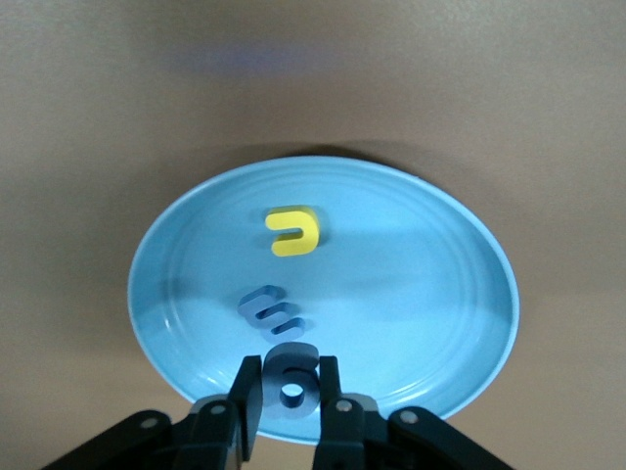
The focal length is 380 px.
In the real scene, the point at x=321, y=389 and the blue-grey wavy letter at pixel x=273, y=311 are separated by 9 cm, point to point.
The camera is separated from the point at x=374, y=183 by 17 cm.
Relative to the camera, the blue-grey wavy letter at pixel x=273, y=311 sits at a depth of 21 cm.
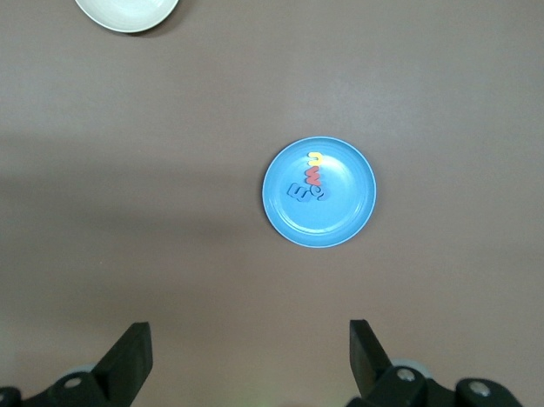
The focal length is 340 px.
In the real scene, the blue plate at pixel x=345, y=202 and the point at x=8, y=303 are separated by 71 cm, point to point.
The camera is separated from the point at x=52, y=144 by 61 cm.
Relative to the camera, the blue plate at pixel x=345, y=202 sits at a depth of 61 cm.
